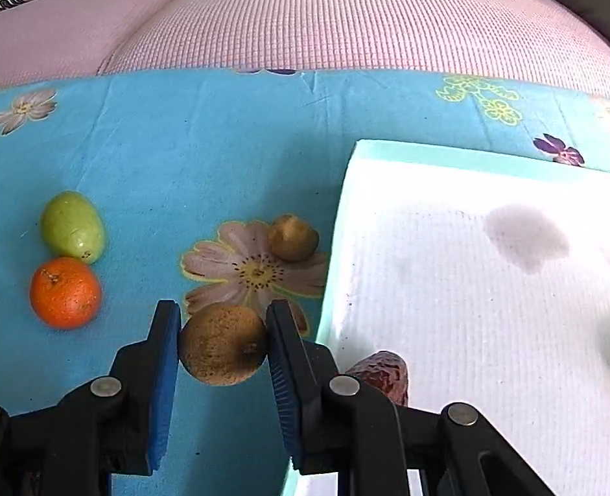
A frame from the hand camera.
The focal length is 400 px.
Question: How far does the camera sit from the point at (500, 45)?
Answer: approx. 14.7 inches

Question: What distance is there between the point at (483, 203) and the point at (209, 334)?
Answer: approx. 7.5 inches

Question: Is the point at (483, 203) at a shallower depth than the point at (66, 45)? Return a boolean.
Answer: true

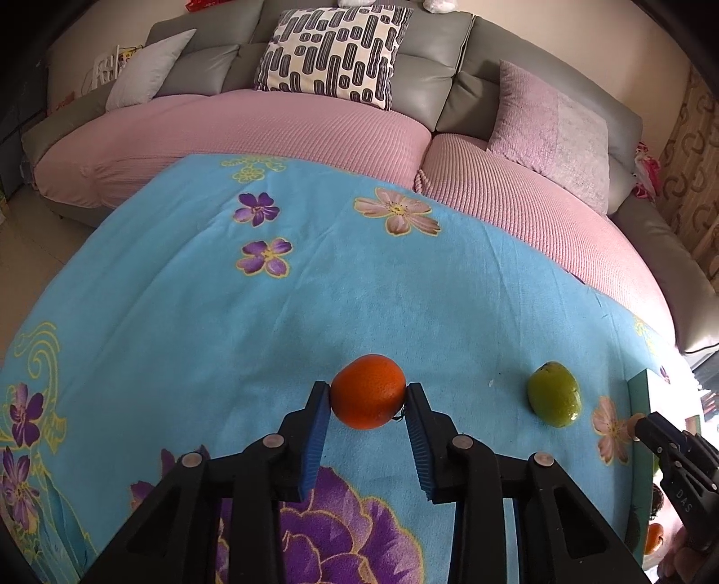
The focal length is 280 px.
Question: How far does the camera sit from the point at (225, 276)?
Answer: approx. 6.9 inches

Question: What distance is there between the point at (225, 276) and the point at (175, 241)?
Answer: approx. 2.6 inches

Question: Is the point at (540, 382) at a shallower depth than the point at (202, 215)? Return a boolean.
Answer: true

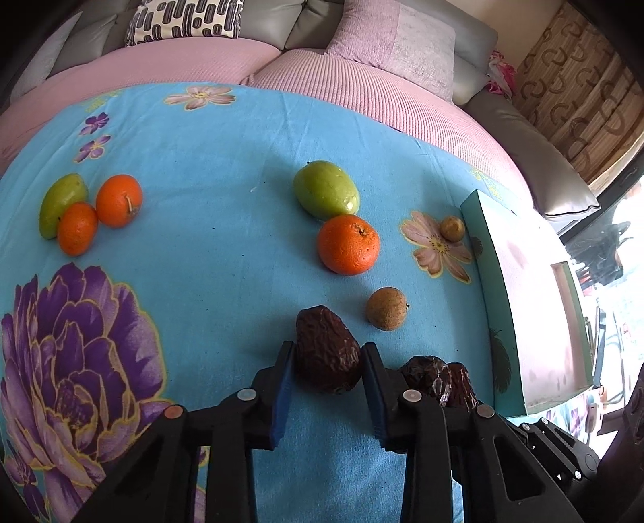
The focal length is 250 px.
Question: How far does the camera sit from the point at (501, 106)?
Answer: approx. 22.8 inches

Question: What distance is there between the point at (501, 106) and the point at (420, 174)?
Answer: approx. 33.6 inches

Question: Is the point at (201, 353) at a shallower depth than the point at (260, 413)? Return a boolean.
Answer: false

